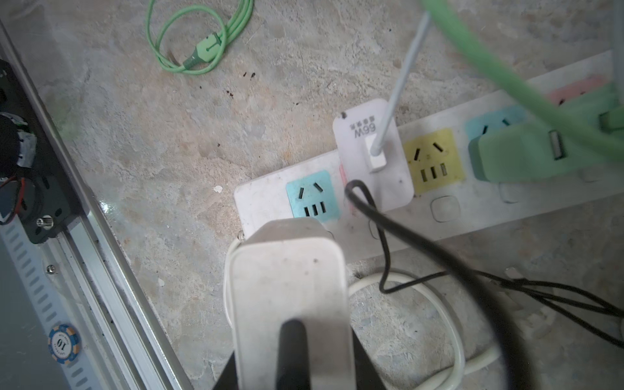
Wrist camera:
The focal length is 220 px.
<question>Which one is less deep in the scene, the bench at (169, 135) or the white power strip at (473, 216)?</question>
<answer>the white power strip</answer>
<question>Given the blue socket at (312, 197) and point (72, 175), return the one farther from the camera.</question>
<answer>point (72, 175)</answer>
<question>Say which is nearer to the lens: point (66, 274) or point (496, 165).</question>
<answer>point (496, 165)</answer>
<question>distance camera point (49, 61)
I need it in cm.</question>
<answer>25.0 cm</answer>
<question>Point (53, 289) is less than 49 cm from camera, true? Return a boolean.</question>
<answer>true</answer>
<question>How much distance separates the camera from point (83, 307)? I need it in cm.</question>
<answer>24.0 cm</answer>
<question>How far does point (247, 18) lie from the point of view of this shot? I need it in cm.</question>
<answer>19.9 cm</answer>
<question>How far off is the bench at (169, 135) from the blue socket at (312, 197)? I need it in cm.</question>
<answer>16.4 cm</answer>
